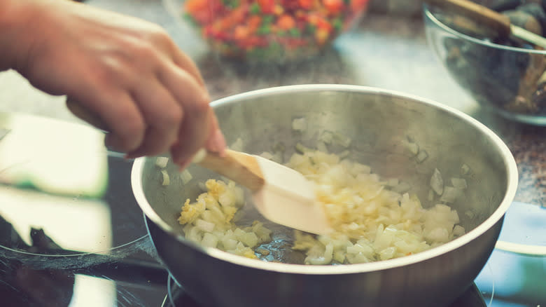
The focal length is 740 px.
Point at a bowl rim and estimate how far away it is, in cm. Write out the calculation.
Location: (349, 266)
Edges: (139, 205), (517, 182)
Apparent size = sqrt((517 - 139)**2 + (205 - 182)**2) = 379 px
Actual size ~ 21.6 cm
Depth = focal length * actual size / apparent size = 740 * 21.6 / 379 = 42.2 cm
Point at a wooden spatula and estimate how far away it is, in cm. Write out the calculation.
Location: (260, 179)
Edges: (68, 99), (329, 223)
Apparent size = sqrt((329 - 68)**2 + (223 - 99)**2) = 289 px
Actual size ~ 20.0 cm
Depth = focal length * actual size / apparent size = 740 * 20.0 / 289 = 51.2 cm
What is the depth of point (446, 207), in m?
0.56
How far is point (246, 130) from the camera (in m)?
0.60
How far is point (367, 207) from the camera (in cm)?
57.4
